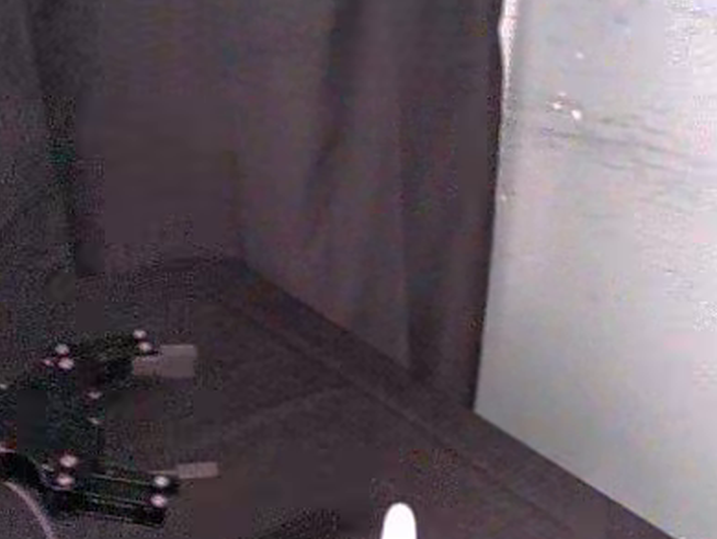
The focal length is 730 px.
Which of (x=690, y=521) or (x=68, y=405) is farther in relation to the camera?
(x=690, y=521)

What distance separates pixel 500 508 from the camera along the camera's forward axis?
464mm

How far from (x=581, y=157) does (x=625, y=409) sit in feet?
0.935

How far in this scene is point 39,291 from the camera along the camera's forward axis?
0.757 metres

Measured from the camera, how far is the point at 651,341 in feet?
2.527

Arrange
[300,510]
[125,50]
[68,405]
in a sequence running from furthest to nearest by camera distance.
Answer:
[125,50] → [300,510] → [68,405]

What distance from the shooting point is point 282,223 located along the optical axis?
872 mm

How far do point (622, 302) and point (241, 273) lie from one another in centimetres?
42.2

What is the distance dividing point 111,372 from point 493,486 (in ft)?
0.859

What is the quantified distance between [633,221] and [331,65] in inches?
14.31

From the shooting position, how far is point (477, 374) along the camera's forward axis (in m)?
0.971

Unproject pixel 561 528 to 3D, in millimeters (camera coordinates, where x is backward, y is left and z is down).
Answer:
(-446, -127, 162)

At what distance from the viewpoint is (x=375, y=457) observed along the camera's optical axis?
20.14 inches

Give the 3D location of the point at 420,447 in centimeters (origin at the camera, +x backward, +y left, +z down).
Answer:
(-52.4, -4.5, 13.0)

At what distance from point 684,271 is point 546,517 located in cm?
37.1

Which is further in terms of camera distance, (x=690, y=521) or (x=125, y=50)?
(x=690, y=521)

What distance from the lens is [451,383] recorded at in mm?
958

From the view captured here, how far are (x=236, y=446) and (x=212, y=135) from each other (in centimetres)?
40.2

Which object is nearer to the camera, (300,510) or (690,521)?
(300,510)

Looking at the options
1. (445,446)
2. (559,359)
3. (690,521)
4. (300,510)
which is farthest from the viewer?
(559,359)

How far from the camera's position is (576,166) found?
80.3 centimetres

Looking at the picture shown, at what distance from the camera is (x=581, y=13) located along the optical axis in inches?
29.91

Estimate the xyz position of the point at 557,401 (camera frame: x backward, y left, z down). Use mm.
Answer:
(-892, -246, 164)
